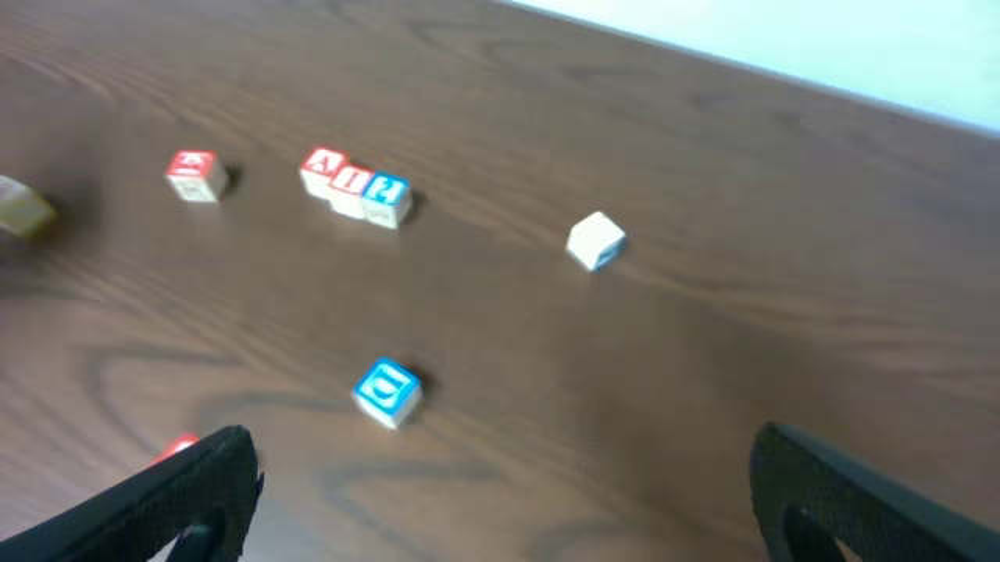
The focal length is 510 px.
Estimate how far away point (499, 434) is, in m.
0.336
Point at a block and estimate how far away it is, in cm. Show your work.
Position in the image: (386, 391)
Endpoints: (366, 376), (411, 410)
Span in pixels = sqrt((411 - 366)**2 + (410 - 376)**2) = 56 px
True span ~ 3.6 cm
Depth = focal length * true span / span in pixels = 510 * 3.6 / 56 = 32.8 cm
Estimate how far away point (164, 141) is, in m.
0.465
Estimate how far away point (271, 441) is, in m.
0.326
